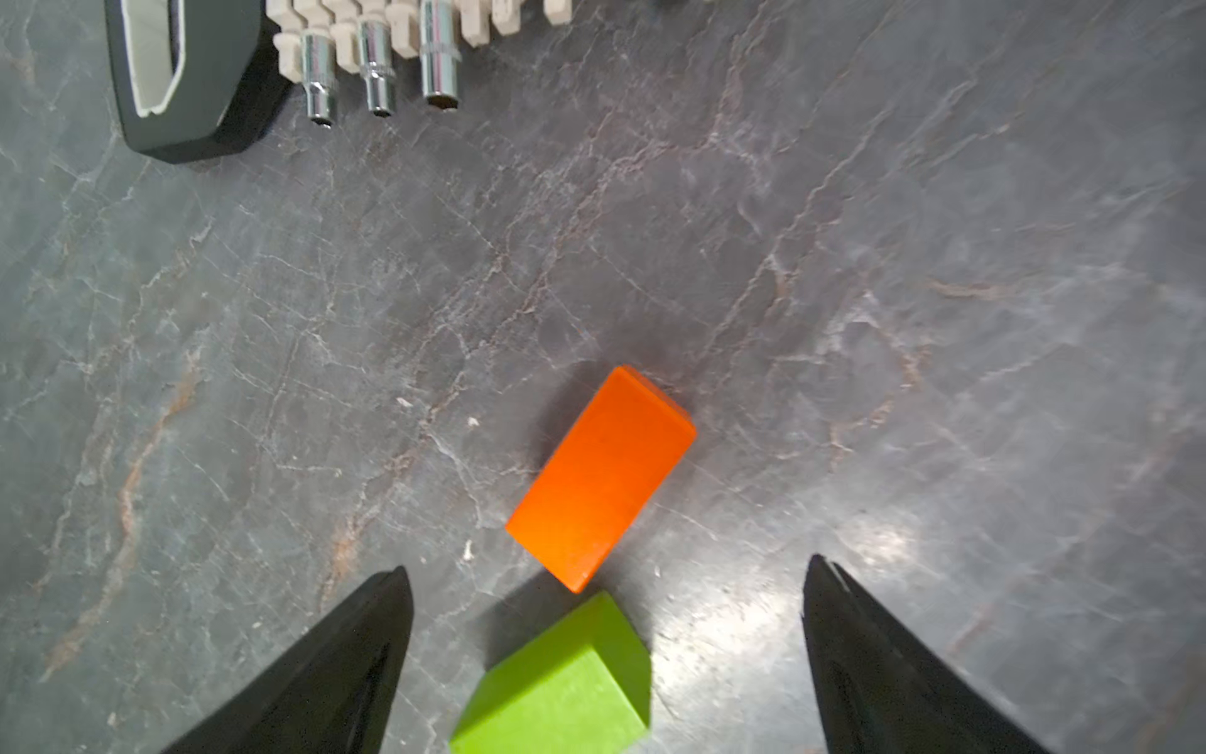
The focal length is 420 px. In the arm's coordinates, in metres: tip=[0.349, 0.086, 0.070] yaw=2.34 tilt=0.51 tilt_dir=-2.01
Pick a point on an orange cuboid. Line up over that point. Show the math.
Orange cuboid: at (600, 477)
Going straight down, the gripper lands at: (641, 516)
Gap right in the picture ~ -0.010 m
Gap up in the picture ~ 0.020 m
Picture right, in the arm's axes = (cos(yaw), sin(yaw)) = (cos(2.34), sin(2.34)) = (-0.696, 0.718)
Picture up, in the arm's axes = (-sin(yaw), cos(yaw)) = (-0.718, -0.696)
Move = gap right * picture right + gap up * picture up = -0.010 * (-0.696, 0.718) + 0.020 * (-0.718, -0.696) = (-0.007, -0.021) m
New position = tip + move = (0.349, 0.086) + (-0.007, -0.021) = (0.342, 0.065) m
Length of the move = sqrt((-0.007)**2 + (-0.021)**2) = 0.022 m
Lined up to begin with (within 0.02 m)? 0.022 >= 0.02, so no
